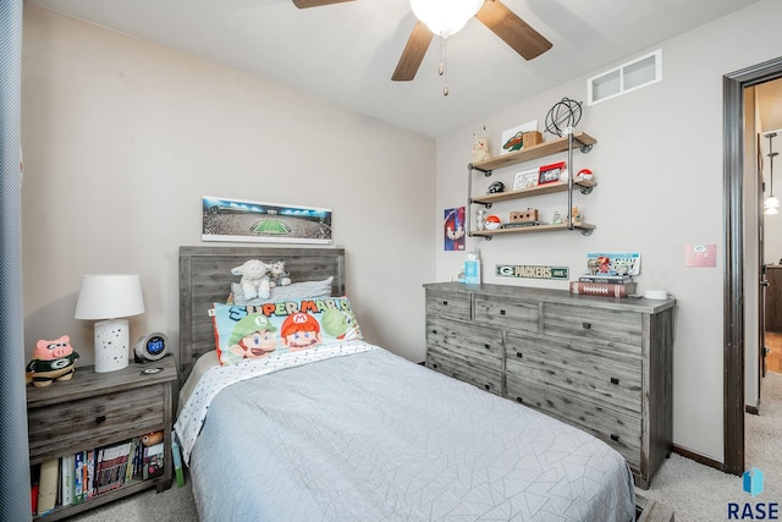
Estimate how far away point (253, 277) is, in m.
2.174
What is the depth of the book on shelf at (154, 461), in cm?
170.2
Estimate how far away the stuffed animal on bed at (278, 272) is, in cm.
238.9
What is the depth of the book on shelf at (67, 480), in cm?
150.7
